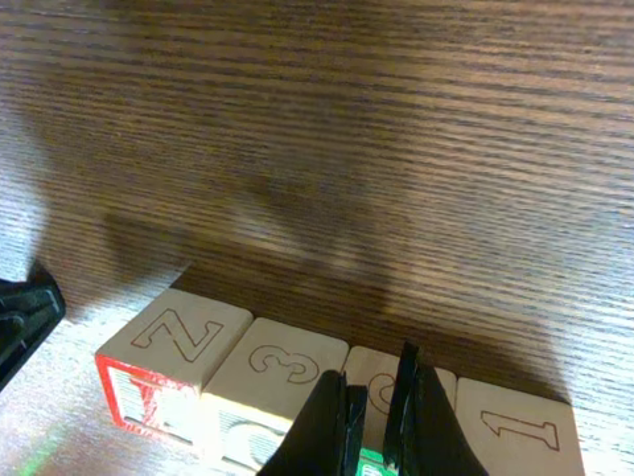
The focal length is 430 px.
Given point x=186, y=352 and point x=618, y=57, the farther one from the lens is point x=186, y=352.
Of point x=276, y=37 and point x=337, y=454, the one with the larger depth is point x=276, y=37.
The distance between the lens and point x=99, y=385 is 18.0 cm.
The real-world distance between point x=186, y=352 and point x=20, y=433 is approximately 17.8 cm.
